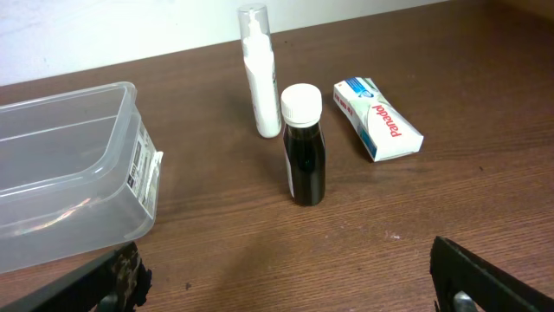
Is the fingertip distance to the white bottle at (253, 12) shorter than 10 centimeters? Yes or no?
no
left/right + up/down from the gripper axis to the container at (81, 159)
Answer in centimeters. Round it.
left: 22 centimeters, then down: 7 centimeters
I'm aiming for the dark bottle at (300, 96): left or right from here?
right
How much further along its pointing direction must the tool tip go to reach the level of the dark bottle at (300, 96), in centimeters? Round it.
13 centimeters
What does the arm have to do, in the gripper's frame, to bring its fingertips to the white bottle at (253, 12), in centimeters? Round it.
left: 2 centimeters, then up: 8 centimeters, then forward: 23 centimeters
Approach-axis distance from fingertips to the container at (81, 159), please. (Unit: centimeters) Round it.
22 centimeters
